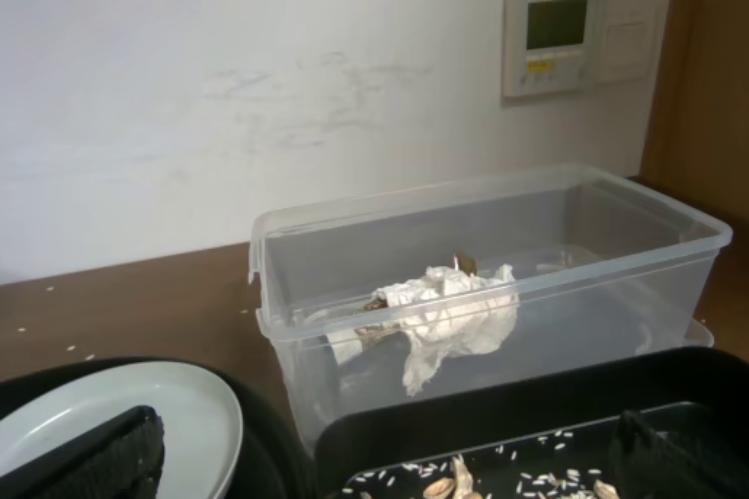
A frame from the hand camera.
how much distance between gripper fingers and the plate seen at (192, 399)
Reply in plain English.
30.0 centimeters in a straight line.
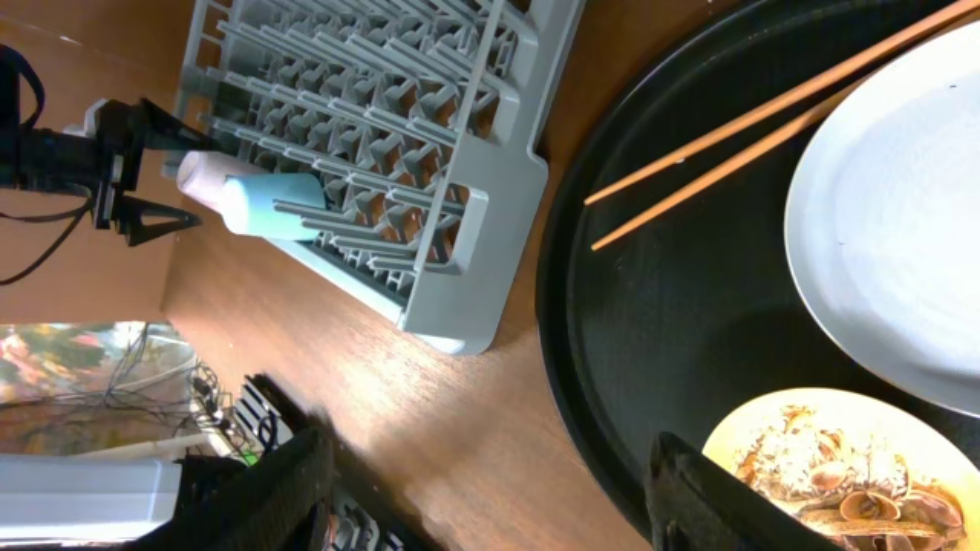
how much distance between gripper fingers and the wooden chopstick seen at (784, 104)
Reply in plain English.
29.9 centimeters in a straight line.
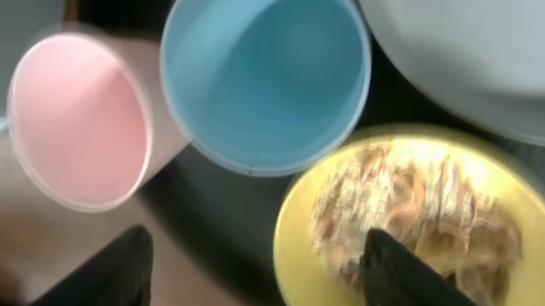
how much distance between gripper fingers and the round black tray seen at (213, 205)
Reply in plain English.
17.2 centimeters in a straight line.
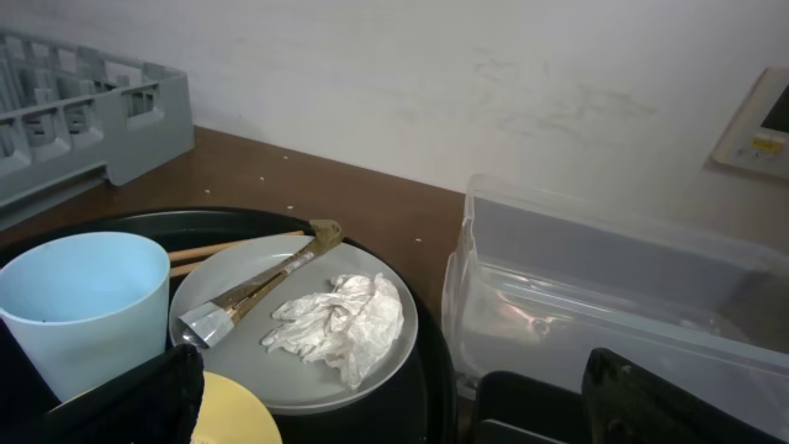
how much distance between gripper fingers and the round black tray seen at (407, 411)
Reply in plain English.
20.2 centimeters in a straight line.
